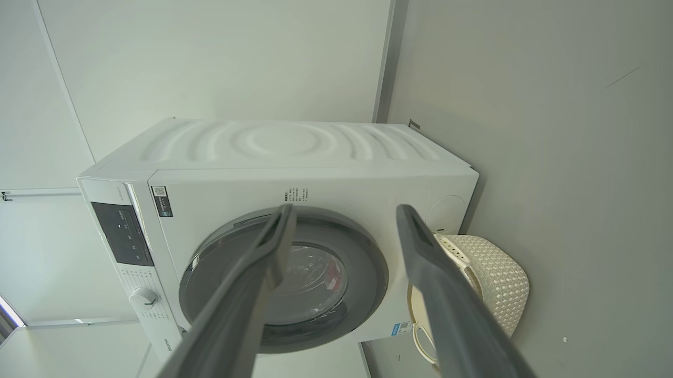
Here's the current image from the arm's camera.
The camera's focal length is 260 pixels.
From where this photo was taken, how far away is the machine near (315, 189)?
Along the camera's viewing axis, the machine near (315, 189) is 0.448 metres out.

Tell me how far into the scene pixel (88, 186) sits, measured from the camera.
As far as I can tell, pixel (88, 186) is 0.385 metres from the camera.

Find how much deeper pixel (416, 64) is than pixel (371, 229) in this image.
The offset in depth of pixel (416, 64) relative to pixel (371, 229) is 0.280 metres.

